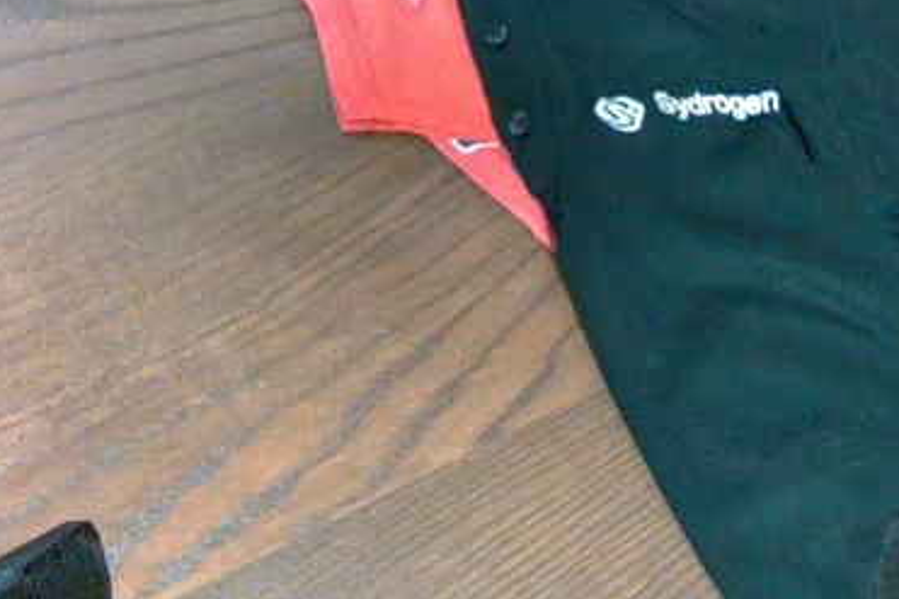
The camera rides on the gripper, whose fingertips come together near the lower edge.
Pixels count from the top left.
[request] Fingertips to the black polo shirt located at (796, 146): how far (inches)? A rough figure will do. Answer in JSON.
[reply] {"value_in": 12}
